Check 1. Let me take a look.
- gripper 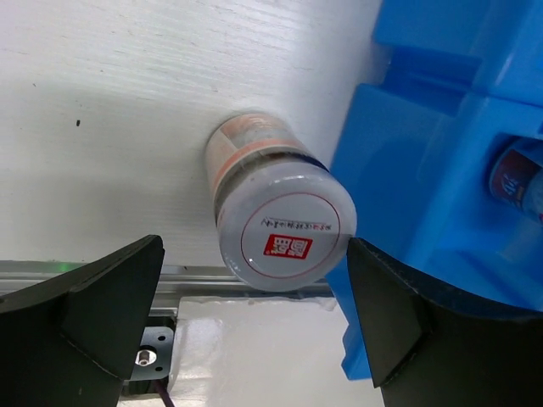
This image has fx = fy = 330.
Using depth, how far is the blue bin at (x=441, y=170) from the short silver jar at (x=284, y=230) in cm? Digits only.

6.6

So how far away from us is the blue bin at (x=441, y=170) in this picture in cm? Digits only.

13.0

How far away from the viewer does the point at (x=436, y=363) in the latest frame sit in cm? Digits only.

7.1

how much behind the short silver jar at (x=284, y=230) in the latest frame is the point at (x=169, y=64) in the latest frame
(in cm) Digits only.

4.6

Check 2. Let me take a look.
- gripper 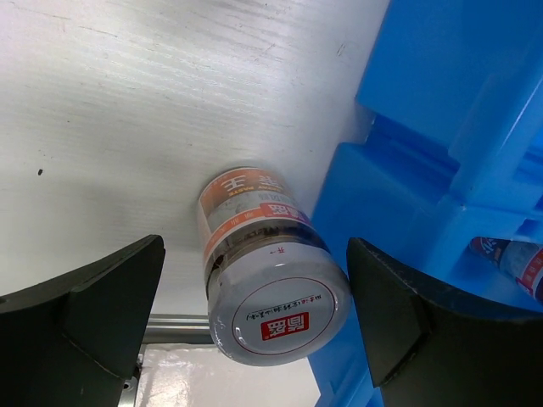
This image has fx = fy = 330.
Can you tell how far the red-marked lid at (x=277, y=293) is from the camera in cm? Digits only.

12.6

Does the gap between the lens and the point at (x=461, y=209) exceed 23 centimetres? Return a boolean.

False

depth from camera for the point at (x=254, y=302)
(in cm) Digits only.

12.6

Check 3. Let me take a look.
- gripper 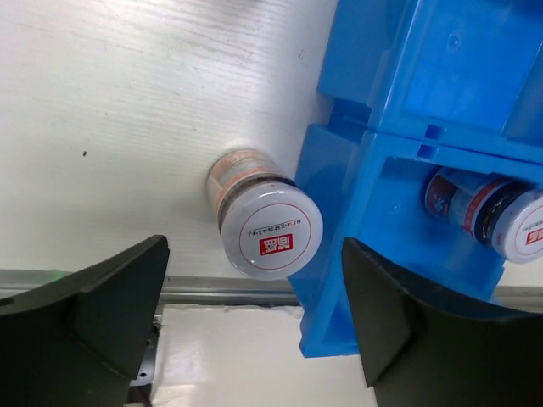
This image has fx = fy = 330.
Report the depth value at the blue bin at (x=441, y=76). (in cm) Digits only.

28.7

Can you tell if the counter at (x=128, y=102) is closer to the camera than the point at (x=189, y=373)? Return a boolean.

True

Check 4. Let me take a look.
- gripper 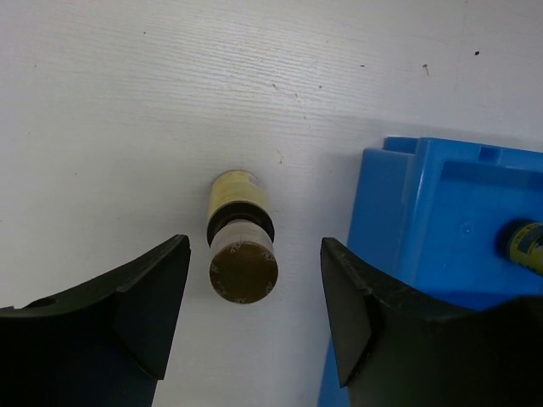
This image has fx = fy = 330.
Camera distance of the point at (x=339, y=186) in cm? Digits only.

28.8

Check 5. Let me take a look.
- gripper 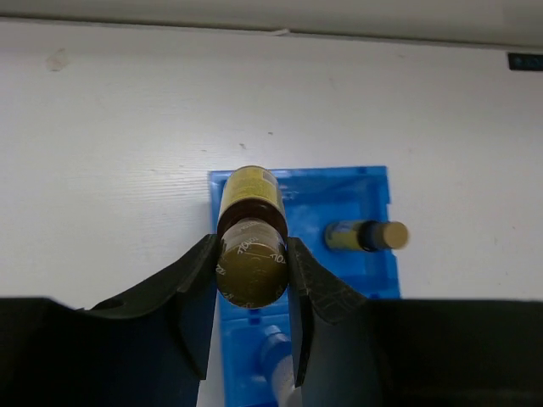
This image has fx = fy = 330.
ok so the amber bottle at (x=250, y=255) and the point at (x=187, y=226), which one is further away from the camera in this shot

point at (x=187, y=226)

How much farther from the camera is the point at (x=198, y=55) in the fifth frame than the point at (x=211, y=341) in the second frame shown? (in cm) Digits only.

20.2

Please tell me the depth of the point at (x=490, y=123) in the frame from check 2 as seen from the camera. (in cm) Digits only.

10.2

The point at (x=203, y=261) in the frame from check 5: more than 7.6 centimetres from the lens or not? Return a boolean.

True

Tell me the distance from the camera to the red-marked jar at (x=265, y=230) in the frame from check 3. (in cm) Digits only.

19.2

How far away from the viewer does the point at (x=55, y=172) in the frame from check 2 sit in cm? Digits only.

17.8

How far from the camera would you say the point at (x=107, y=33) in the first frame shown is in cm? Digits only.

17.1

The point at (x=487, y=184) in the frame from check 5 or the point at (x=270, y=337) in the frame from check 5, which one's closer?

point at (x=270, y=337) in the frame from check 5

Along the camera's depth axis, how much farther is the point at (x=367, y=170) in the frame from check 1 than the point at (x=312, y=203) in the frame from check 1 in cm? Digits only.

5.7

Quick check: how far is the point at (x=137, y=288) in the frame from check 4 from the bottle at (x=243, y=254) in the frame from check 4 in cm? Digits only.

4.6

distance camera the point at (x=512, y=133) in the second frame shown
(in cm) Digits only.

9.8

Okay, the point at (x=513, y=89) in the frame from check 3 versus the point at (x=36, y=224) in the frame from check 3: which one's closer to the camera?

point at (x=36, y=224) in the frame from check 3

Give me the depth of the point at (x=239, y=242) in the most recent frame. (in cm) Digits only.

12.9

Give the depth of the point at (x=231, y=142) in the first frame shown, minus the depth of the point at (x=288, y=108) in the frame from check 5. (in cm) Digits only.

-31.8

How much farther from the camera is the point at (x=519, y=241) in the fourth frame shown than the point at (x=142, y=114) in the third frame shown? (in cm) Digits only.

5.0

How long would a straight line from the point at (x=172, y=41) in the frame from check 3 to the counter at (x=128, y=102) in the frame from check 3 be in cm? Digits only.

5.1

